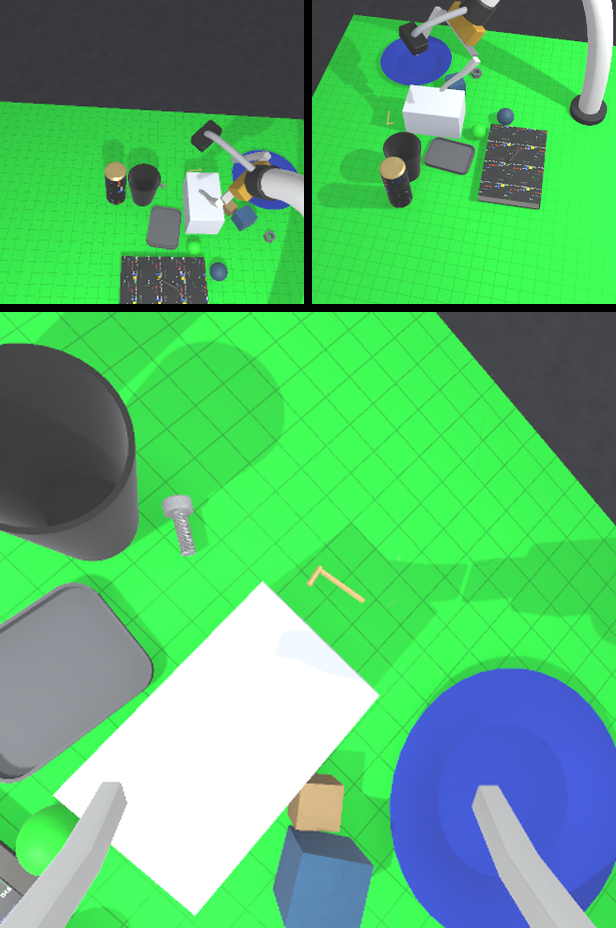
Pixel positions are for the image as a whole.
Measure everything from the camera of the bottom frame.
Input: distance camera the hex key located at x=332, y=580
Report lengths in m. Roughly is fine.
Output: 0.31
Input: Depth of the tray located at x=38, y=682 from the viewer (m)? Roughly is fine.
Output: 0.26
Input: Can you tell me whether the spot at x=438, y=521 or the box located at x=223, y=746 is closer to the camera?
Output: box located at x=223, y=746
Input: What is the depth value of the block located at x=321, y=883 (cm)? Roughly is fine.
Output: 25
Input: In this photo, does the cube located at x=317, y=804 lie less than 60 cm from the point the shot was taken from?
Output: Yes.
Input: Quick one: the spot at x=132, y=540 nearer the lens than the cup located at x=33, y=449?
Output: No.
